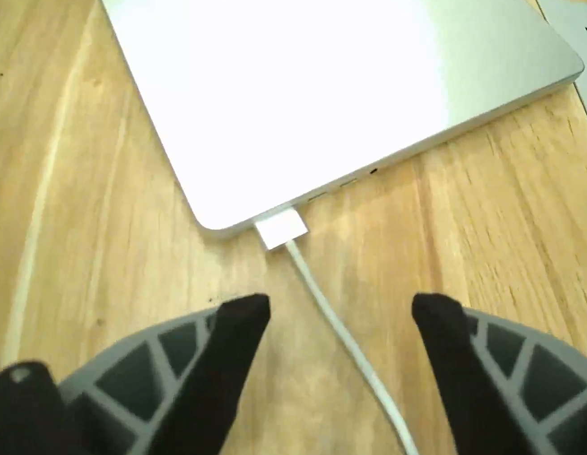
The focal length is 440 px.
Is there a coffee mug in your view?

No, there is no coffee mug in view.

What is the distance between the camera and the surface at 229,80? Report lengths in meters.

0.187 metres.

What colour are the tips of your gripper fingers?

Black or very dark

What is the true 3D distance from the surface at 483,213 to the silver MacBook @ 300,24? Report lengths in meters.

0.126 metres.

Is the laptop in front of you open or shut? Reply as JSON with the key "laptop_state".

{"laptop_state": "shut"}

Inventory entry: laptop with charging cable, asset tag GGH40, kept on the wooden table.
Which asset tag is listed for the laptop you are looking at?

The laptop's listed asset tag is GGH40.

